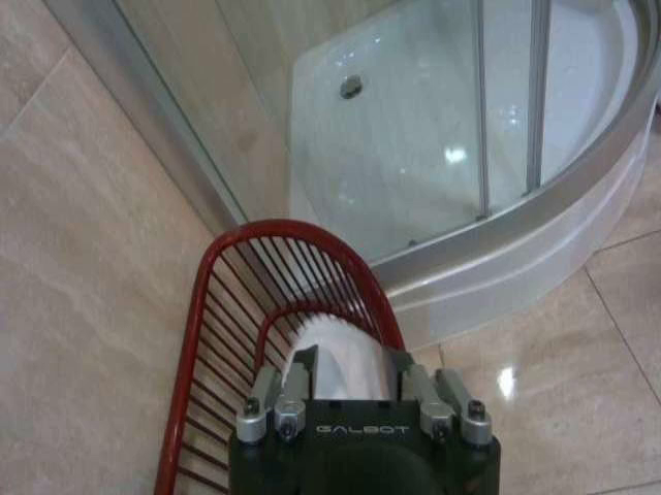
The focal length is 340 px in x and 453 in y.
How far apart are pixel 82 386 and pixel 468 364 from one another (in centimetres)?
58.5

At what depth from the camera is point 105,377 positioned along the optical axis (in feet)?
0.858

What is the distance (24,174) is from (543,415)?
27.42 inches

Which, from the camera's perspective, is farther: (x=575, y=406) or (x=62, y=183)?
(x=575, y=406)

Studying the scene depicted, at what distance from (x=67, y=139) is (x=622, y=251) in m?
0.829

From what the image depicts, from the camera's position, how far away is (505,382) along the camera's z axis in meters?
0.599

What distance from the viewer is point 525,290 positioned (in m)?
0.578

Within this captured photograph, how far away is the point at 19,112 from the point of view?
242mm

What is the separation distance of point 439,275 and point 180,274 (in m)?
0.388

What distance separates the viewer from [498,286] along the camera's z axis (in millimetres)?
569

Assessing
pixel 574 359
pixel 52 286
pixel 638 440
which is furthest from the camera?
pixel 574 359

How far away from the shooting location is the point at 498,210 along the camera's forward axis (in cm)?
50.4

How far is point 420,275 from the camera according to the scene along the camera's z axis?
55.9 centimetres

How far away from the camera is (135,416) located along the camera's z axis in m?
0.280

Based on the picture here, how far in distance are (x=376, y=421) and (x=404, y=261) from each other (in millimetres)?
432

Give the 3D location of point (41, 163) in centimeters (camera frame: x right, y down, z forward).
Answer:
(-21.8, -4.9, 24.9)

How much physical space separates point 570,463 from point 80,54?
0.736 meters

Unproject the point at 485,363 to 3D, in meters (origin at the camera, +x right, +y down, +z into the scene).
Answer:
(0.278, 0.156, 0.617)

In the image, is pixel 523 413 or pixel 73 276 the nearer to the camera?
pixel 73 276

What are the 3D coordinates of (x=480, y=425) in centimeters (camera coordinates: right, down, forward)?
(4.9, 4.4, 11.3)

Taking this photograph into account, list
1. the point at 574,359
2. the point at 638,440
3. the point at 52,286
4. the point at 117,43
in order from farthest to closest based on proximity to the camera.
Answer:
the point at 574,359 → the point at 638,440 → the point at 117,43 → the point at 52,286

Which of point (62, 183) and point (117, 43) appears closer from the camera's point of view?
point (62, 183)

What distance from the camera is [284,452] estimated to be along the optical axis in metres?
0.114
